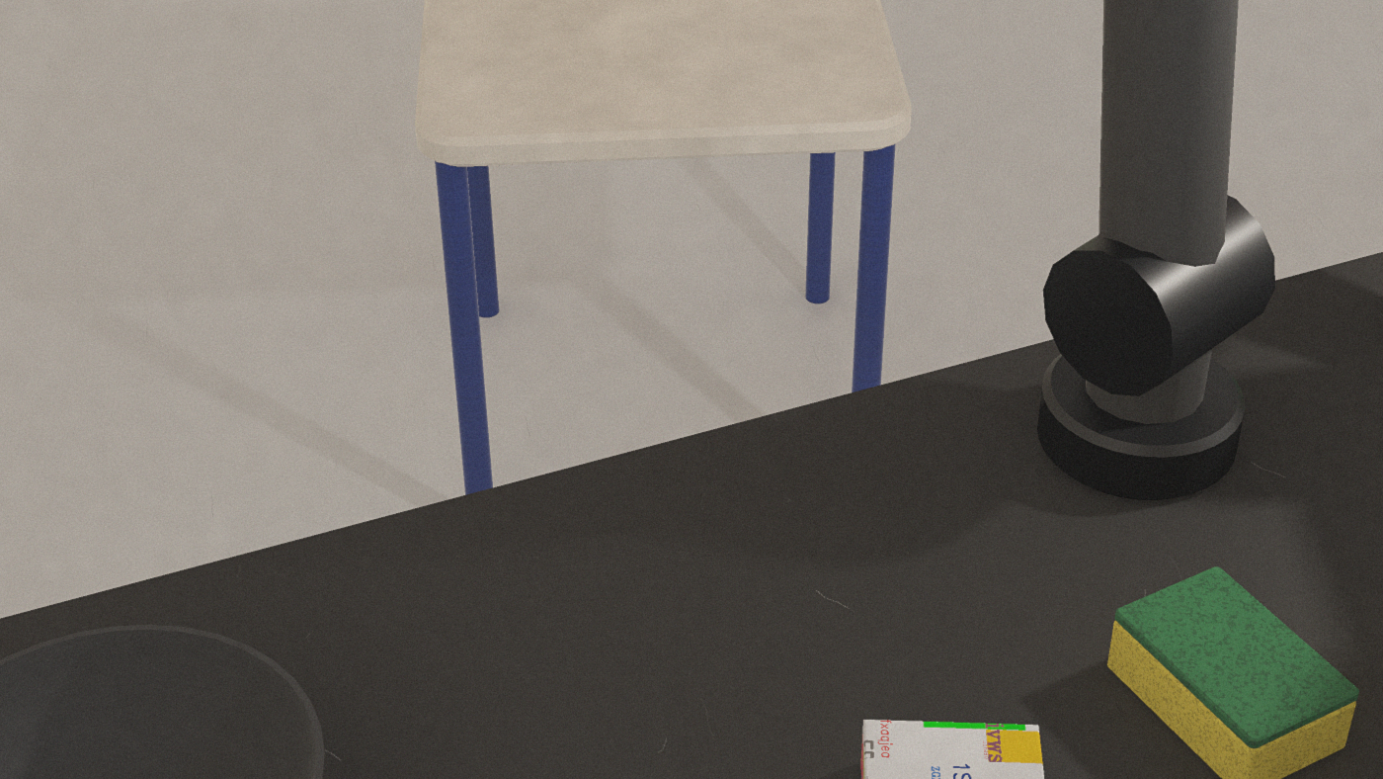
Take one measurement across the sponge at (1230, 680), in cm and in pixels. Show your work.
Physical size: about 10.2 cm
Edge pixels: (1138, 600), (1319, 758)
Apparent size = sqrt((1319 - 1138)^2 + (758 - 600)^2) = 240 px
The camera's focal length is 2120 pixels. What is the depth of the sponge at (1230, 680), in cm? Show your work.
Depth = focal length * physical size / apparent size = 2120 * 10.2 / 240 = 90.1 cm
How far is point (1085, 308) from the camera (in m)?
1.023
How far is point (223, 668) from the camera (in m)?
0.903
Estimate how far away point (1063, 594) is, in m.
1.006
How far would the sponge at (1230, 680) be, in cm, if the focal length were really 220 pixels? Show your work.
Depth = focal length * physical size / apparent size = 220 * 10.2 / 240 = 9.3 cm
